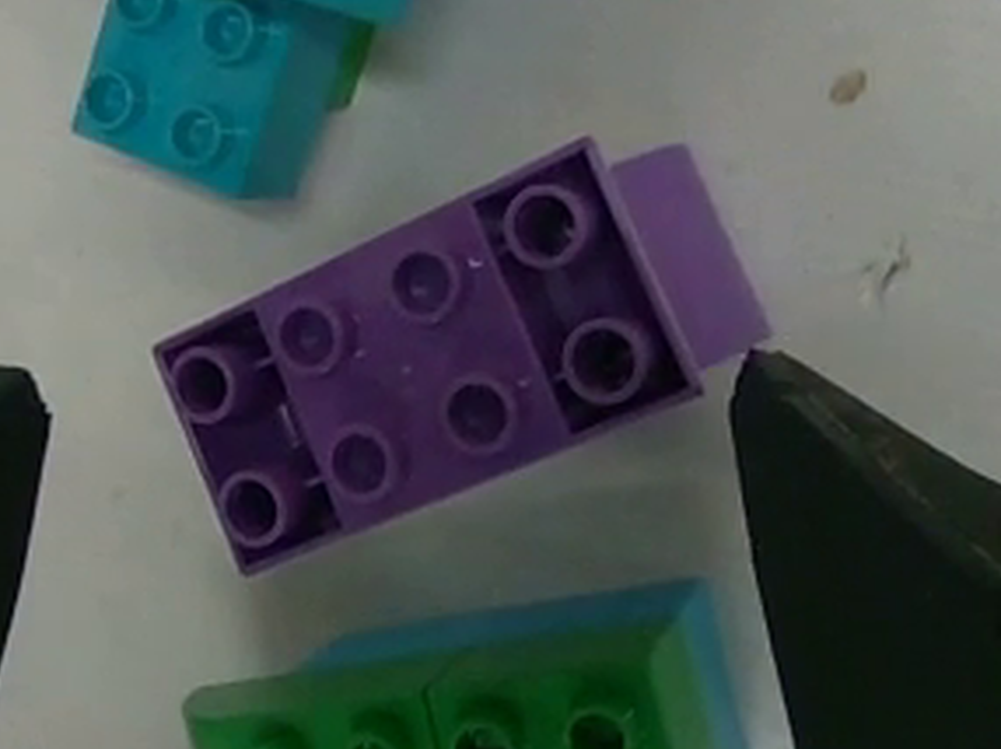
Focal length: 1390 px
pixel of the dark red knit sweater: No dark red knit sweater visible
purple brick in frame: Yes
